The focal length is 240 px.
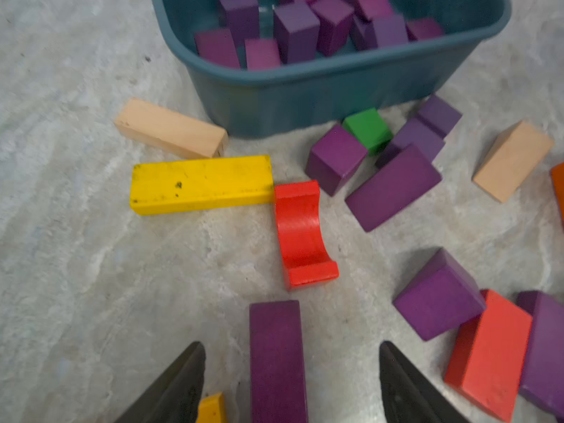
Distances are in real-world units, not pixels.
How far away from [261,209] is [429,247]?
0.123 meters

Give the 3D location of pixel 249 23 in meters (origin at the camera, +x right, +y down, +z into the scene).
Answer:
(-0.028, -0.151, 0.209)

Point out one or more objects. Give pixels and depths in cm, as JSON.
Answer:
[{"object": "green cube", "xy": [368, 129], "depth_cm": 18.1}, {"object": "yellow bar", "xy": [200, 185], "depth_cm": 15.7}, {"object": "long purple bar", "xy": [277, 366], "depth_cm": 12.2}, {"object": "red arch block", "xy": [301, 234], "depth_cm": 14.9}]

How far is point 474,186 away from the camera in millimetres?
185

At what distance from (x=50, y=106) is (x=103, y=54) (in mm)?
60

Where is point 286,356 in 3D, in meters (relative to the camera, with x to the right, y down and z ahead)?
(0.002, 0.071, 0.124)

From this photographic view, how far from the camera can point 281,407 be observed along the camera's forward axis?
11.6 centimetres

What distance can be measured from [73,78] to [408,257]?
0.290 m

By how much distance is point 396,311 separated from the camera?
5.86 inches

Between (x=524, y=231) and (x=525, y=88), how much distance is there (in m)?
0.154

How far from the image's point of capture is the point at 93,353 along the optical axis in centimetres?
13.5

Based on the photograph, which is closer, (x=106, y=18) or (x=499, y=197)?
(x=499, y=197)

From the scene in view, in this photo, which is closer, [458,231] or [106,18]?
[458,231]

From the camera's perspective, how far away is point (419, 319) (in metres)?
0.142

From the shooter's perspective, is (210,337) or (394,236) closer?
(210,337)

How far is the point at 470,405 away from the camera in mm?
133

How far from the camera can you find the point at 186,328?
0.141 m

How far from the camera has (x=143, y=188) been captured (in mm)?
154
